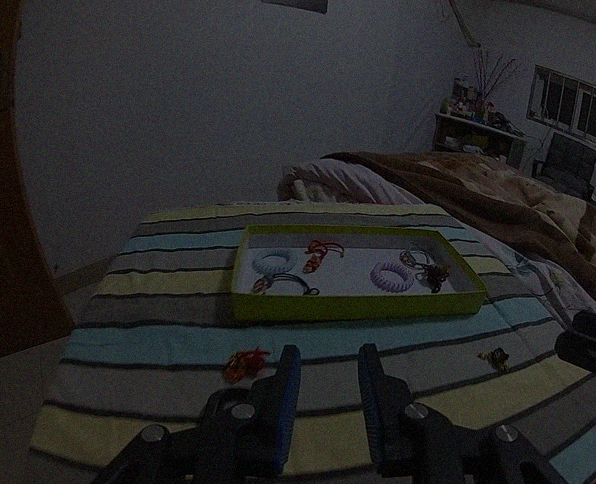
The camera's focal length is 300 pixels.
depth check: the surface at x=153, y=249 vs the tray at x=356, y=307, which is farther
the surface at x=153, y=249

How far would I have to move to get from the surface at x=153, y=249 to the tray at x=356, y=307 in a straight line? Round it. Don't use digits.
twenty-nine centimetres

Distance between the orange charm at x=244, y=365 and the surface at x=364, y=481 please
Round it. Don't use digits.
thirteen centimetres

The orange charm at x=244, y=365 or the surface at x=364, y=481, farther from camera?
the orange charm at x=244, y=365

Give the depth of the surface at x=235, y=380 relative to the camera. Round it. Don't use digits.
twenty-two centimetres

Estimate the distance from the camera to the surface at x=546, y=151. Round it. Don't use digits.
one hundred seventy-nine centimetres

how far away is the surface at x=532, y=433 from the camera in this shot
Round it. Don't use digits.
sixteen centimetres

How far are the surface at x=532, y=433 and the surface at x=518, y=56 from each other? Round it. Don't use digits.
two hundred ninety-three centimetres

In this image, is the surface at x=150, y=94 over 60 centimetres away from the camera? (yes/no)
yes

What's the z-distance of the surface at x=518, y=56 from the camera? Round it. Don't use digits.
one hundred seventy-two centimetres

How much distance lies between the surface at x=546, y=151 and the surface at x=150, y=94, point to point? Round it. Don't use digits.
two hundred seventy-four centimetres

